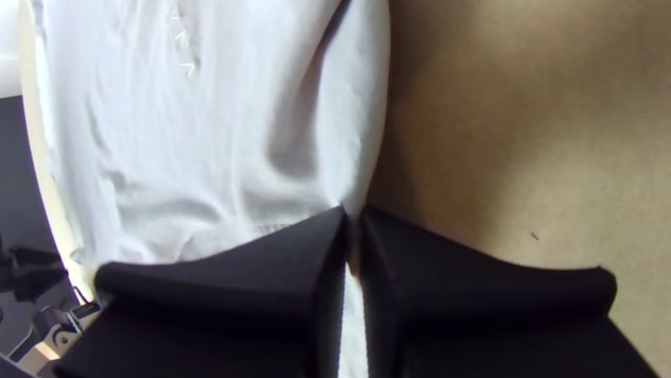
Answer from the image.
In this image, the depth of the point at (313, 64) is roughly 12.4cm.
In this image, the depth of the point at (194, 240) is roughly 21.4cm.
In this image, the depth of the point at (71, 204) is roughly 41.9cm.
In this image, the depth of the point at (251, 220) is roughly 17.2cm.
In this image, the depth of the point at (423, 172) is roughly 12.7cm.
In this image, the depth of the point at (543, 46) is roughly 9.1cm.
